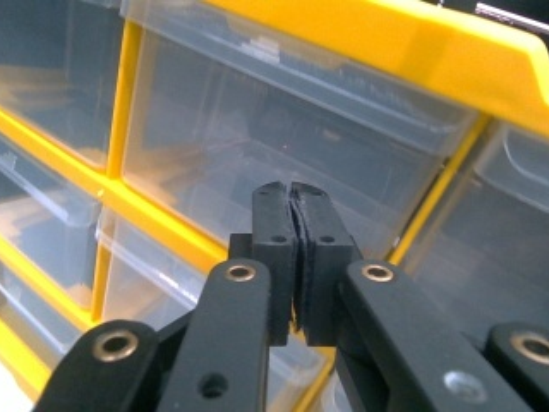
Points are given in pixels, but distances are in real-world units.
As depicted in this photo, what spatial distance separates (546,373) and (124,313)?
185mm

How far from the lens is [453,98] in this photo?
9.0 centimetres

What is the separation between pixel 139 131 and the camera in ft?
0.511

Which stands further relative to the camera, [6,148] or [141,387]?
[6,148]

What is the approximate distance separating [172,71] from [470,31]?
0.100 metres

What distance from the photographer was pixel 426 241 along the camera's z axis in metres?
0.116

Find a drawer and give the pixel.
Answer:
(271, 129)

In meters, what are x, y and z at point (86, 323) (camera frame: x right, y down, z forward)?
(-0.108, 0.067, 0.207)

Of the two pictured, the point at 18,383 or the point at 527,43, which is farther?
the point at 18,383

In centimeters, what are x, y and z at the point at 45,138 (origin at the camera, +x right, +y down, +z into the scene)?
(-11.5, -3.4, 18.0)

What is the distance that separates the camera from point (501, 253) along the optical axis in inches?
4.24

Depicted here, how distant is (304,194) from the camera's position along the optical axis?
0.358 ft

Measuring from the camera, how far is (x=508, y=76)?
83 millimetres

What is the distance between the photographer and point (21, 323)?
268 mm

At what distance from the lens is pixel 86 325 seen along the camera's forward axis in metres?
0.206

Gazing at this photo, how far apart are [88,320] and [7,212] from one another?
88 mm

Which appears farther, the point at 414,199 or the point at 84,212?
the point at 84,212
